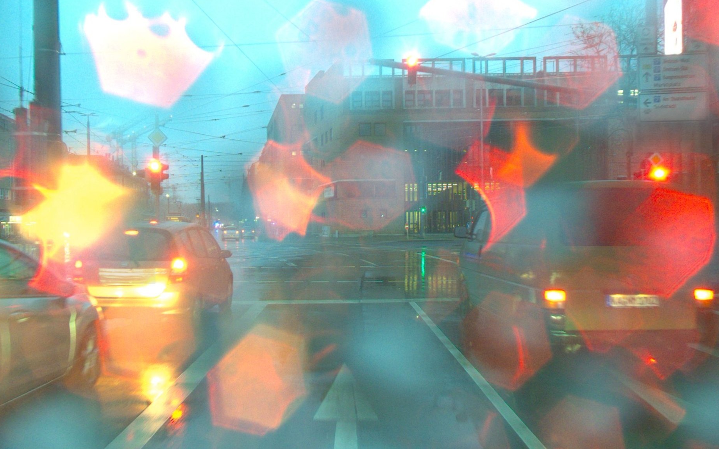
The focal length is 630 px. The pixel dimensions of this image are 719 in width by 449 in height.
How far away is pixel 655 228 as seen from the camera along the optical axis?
6.14m

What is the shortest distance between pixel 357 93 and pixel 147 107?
5951 centimetres

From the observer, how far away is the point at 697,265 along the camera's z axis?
6.10 m

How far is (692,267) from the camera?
610cm

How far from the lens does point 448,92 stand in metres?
76.2

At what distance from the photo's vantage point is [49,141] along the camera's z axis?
11193 millimetres

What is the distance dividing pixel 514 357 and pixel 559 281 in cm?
83

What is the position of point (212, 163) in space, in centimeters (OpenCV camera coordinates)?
(-445, -178, 1914)

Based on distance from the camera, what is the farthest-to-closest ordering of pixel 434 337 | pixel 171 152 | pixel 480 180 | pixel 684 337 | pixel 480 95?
pixel 480 95
pixel 480 180
pixel 171 152
pixel 434 337
pixel 684 337

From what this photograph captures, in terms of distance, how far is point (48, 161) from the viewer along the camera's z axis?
11.1 m

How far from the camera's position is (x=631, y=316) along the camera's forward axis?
607cm

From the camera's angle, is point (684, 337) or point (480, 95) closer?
point (684, 337)

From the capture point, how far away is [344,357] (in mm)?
7182

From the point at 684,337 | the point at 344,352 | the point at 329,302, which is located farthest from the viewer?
the point at 329,302

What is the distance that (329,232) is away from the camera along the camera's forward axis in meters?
79.7

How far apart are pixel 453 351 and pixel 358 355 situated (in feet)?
3.77

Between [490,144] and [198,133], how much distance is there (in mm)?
35224

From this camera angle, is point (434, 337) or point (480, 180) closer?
point (434, 337)

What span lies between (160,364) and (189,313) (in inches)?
28.1

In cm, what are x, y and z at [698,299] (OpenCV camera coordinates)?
(327, 69, 608)

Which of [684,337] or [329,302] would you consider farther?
[329,302]

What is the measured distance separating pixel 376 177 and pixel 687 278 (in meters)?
69.4

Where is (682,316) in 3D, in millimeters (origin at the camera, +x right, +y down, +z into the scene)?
(3105, 844, 6059)
